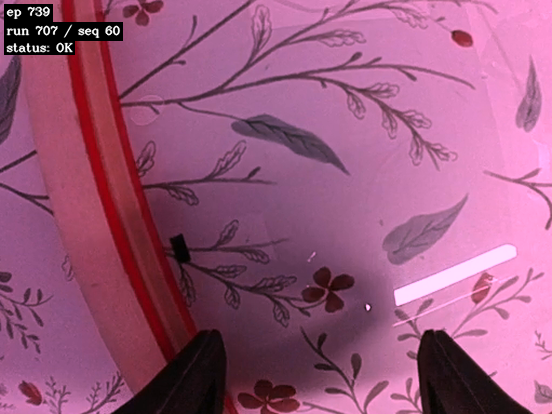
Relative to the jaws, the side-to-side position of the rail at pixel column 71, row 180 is 6 cm to the left.
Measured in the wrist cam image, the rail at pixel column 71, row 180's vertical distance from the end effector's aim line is 5 cm up.
